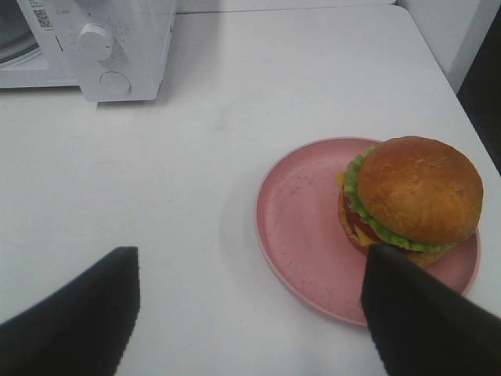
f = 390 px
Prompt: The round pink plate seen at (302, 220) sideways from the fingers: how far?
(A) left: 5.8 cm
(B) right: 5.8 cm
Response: B

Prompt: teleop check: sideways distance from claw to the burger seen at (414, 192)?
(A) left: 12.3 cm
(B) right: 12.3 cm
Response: B

